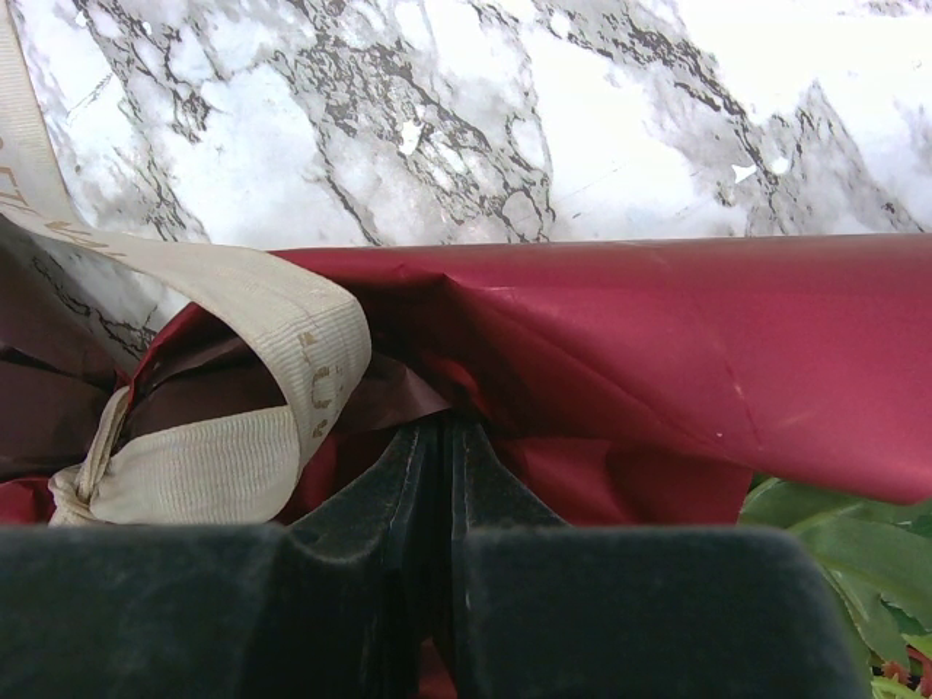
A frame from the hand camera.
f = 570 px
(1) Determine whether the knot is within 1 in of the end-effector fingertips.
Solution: nope
